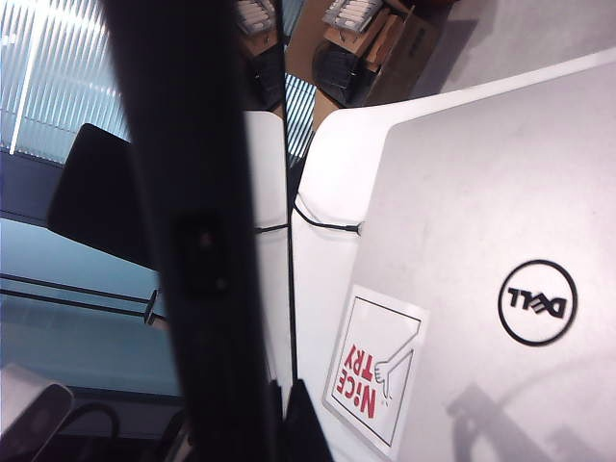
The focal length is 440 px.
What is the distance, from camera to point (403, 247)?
11.66 inches

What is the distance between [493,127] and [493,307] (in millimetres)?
103

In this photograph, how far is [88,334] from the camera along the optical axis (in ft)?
10.542

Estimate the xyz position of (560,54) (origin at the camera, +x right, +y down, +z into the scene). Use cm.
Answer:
(60.7, -43.1, 107.9)

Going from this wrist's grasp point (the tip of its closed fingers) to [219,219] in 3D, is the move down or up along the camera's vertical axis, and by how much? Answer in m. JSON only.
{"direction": "up", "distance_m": 0.038}

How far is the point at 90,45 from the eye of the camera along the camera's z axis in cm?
221.9

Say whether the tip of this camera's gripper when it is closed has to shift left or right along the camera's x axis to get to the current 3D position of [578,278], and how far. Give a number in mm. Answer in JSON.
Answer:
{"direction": "right", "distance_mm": 121}

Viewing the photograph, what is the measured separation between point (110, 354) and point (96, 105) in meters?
1.805

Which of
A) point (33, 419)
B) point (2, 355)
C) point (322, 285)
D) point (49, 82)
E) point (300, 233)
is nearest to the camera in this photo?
point (33, 419)

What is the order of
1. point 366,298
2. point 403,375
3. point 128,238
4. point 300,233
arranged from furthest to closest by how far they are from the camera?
1. point 128,238
2. point 300,233
3. point 366,298
4. point 403,375

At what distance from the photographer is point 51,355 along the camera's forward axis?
3025mm

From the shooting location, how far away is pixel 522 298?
0.207 meters

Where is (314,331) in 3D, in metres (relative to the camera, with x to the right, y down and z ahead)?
(0.001, 0.097, 0.414)

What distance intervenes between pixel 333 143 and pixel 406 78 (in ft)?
3.965

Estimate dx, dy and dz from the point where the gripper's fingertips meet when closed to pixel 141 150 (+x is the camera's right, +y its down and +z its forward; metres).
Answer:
(-0.010, -0.046, -0.046)

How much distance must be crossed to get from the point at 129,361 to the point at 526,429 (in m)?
3.455

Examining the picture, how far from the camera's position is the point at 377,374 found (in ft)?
0.940

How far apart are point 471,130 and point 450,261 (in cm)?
8.1

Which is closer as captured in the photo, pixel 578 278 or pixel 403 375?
pixel 578 278

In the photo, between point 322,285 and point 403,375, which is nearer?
point 403,375

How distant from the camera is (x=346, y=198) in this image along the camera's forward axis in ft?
1.395

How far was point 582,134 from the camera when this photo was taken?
200 millimetres

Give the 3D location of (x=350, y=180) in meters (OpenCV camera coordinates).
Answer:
(0.036, -0.048, 0.427)

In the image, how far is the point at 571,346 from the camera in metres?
0.181

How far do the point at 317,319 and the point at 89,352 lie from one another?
3259mm

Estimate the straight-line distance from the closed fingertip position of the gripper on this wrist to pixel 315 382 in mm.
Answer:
309

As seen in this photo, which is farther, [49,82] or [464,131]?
[49,82]
